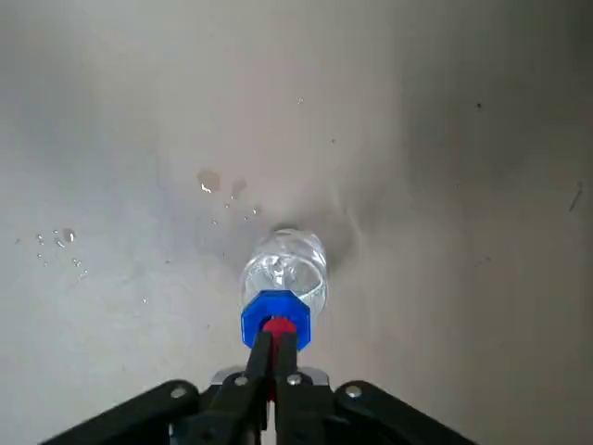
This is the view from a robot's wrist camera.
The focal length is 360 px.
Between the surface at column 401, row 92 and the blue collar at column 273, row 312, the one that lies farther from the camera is the surface at column 401, row 92.
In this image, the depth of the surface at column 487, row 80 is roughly 24.2 cm.
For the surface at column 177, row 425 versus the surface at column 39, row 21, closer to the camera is the surface at column 177, row 425.
